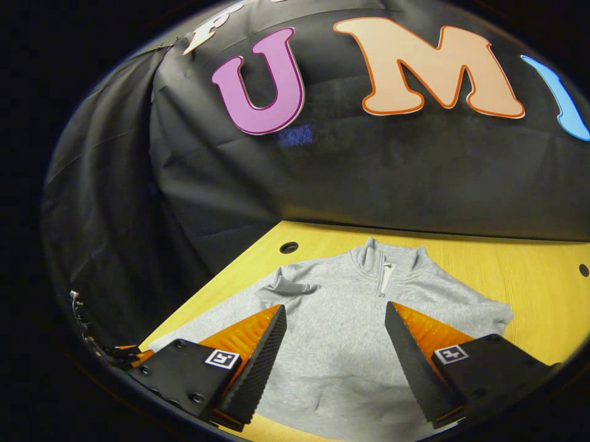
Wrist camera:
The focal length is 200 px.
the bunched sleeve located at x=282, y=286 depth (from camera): 34.8 centimetres
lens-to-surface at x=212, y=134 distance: 50.1 centimetres
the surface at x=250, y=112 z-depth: 41.8 centimetres
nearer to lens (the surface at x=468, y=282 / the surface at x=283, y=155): the surface at x=468, y=282
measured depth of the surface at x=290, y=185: 52.2 centimetres
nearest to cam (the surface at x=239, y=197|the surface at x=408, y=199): the surface at x=408, y=199
